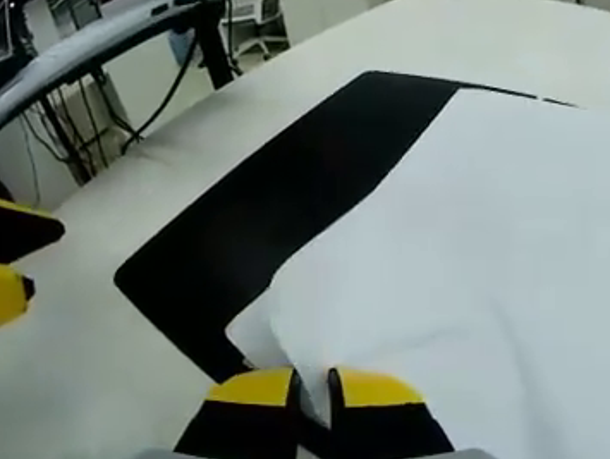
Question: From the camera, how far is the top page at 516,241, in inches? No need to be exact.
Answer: 6 in.

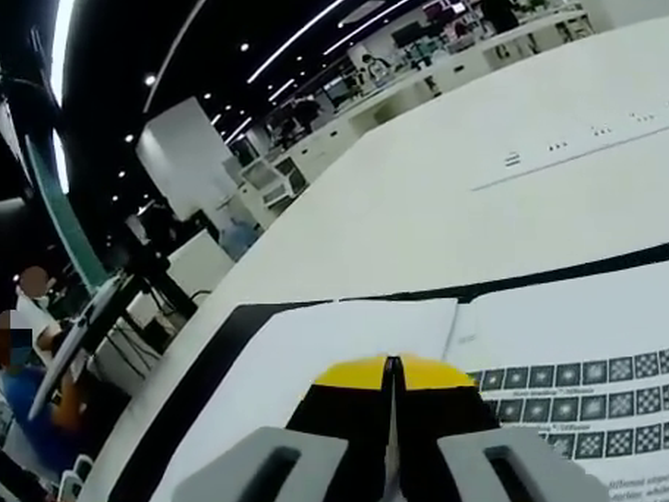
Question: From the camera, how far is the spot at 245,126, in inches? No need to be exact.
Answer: 210 in.

